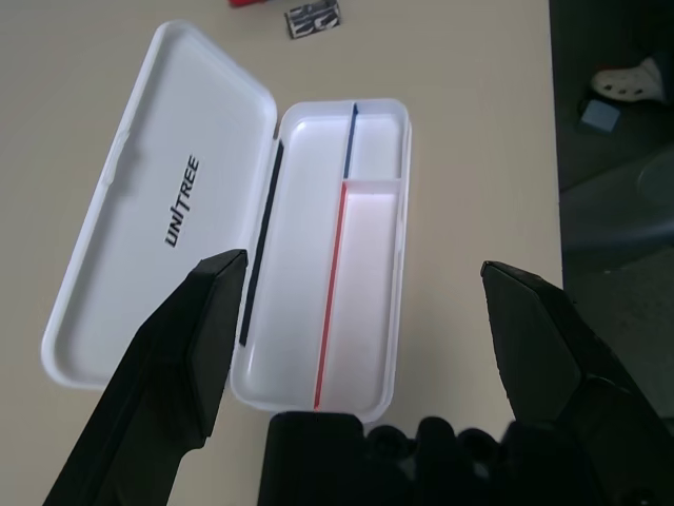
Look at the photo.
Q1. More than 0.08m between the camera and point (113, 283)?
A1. Yes.

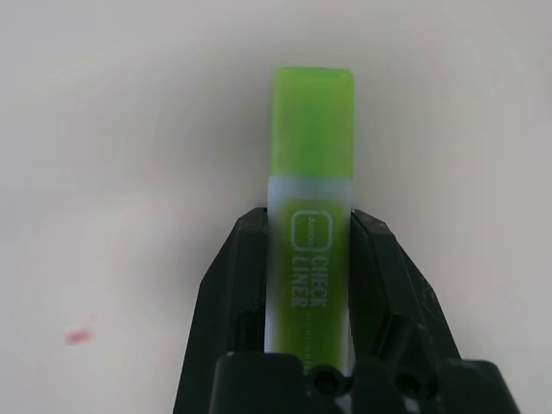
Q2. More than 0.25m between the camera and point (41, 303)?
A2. No.

